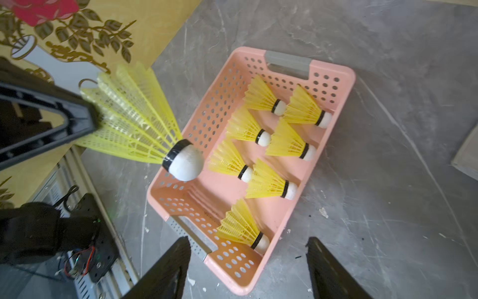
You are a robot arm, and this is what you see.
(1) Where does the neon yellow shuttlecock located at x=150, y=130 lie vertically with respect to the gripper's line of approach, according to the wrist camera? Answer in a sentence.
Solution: For the arm to point straight at the neon yellow shuttlecock located at x=150, y=130, its up/down shift in the gripper's own frame is 55 millimetres up.
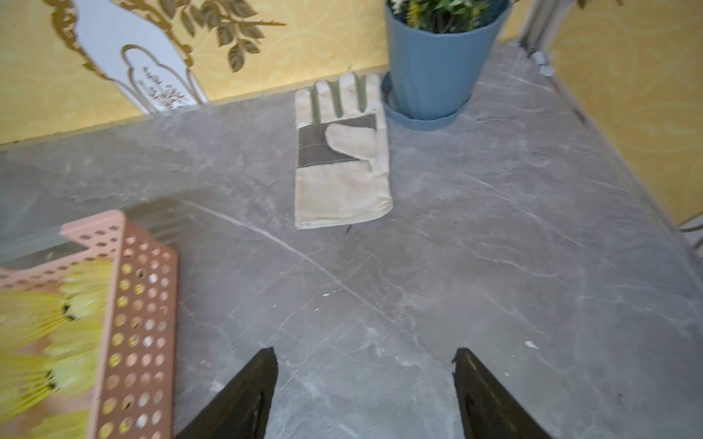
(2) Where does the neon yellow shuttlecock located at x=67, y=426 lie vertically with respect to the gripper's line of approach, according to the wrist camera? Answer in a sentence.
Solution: For the arm to point straight at the neon yellow shuttlecock located at x=67, y=426, its up/down shift in the gripper's own frame is 177 millimetres down.
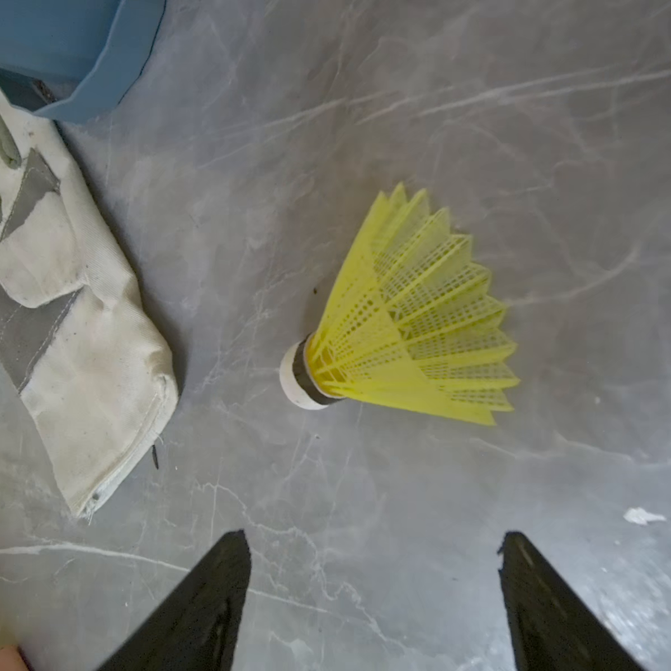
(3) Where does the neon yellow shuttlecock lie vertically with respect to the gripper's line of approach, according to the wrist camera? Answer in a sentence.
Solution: For the arm to point straight at the neon yellow shuttlecock, its up/down shift in the gripper's own frame is 36 millimetres up.
